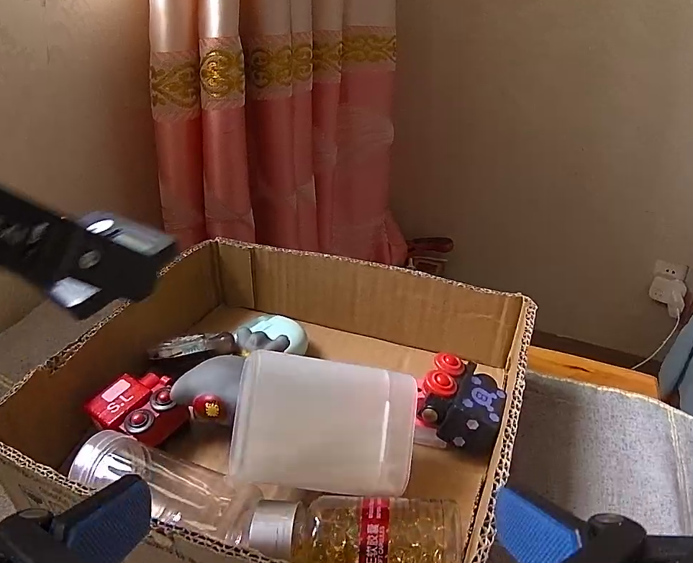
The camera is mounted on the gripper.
- which farther point (x=189, y=88) or point (x=129, y=535): Point (x=189, y=88)
- which farther point (x=599, y=302) or point (x=142, y=91): Point (x=599, y=302)
- which farther point (x=103, y=57) or point (x=561, y=17): Point (x=561, y=17)
